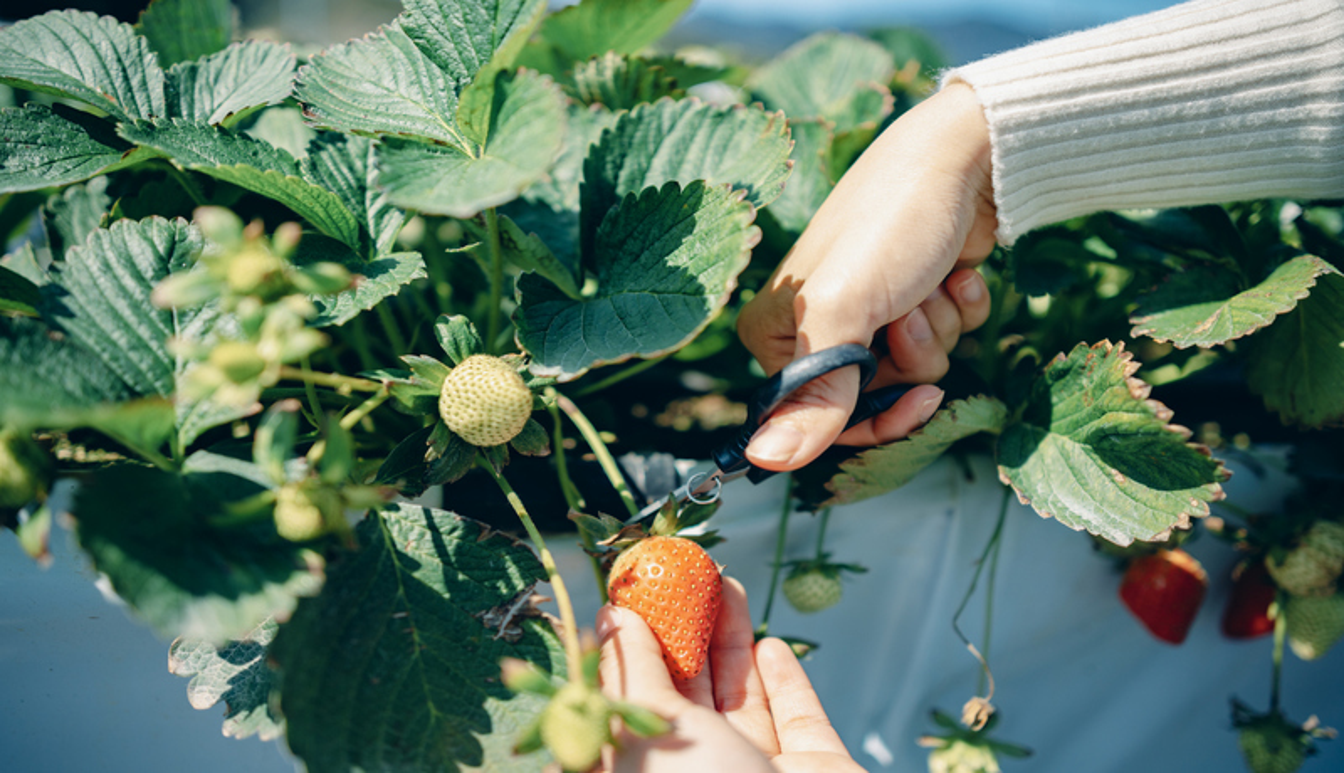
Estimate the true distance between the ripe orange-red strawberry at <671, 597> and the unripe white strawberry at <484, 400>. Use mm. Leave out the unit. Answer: 87
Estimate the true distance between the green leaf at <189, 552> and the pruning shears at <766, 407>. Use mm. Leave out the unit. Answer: 180
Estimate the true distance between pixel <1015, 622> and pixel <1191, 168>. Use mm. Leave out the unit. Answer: 233
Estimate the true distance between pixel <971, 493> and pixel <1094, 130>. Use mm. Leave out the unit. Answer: 170
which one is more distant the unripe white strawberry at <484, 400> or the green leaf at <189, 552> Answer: unripe white strawberry
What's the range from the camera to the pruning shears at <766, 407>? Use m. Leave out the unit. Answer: 0.305
